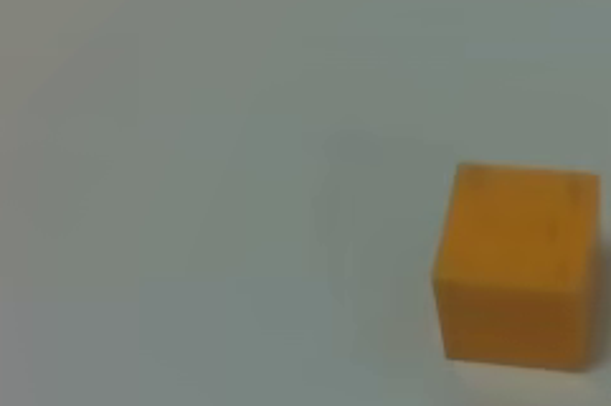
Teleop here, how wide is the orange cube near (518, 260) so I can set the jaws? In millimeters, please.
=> 41 mm
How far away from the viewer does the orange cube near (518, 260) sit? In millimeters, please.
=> 390 mm
